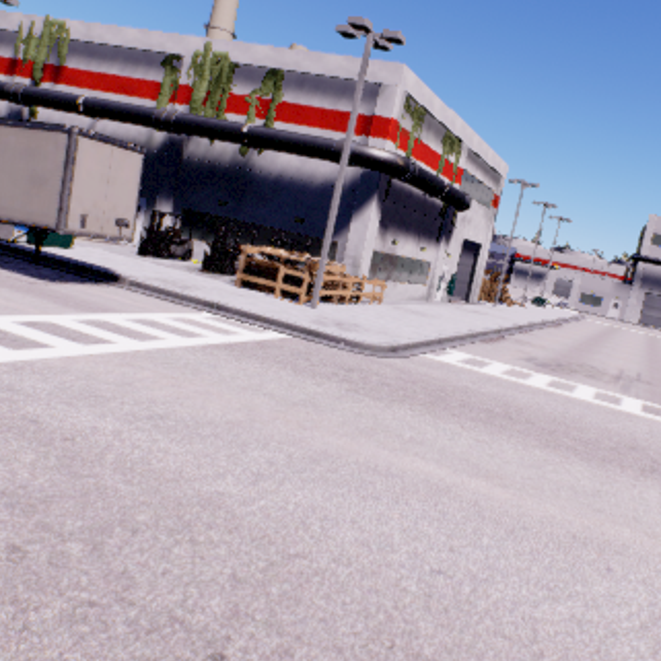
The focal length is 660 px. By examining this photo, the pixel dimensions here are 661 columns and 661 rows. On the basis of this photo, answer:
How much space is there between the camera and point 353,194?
3074cm

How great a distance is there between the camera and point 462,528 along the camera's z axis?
7.57m

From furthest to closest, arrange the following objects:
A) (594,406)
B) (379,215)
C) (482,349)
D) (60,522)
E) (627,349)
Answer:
(627,349) > (379,215) > (482,349) > (594,406) > (60,522)

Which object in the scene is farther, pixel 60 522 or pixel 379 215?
pixel 379 215

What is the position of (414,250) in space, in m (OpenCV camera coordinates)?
(4.89, -4.55, 36.63)

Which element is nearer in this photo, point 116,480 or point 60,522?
point 60,522

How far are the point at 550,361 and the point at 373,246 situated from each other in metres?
10.4

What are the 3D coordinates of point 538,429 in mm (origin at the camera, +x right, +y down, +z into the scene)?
(4306, 2027, 13118)

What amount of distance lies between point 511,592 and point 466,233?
4030 centimetres

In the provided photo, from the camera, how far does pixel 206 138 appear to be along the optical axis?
34.3 m

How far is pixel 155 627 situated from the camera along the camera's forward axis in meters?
5.03

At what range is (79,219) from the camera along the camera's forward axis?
63.1 ft

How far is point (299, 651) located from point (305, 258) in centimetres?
2104

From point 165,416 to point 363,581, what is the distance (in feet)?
15.1

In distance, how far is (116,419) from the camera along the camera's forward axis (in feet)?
30.5

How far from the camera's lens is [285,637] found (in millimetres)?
5098

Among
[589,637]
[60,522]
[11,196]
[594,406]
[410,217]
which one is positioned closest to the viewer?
[589,637]

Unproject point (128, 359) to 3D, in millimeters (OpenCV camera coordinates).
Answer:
(-3501, 487, 12634)

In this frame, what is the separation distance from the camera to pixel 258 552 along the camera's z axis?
630cm

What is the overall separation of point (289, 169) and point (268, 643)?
29.1 m

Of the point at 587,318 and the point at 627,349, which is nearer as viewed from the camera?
the point at 627,349

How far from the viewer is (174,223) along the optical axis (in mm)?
32295

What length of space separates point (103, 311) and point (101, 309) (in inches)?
9.8
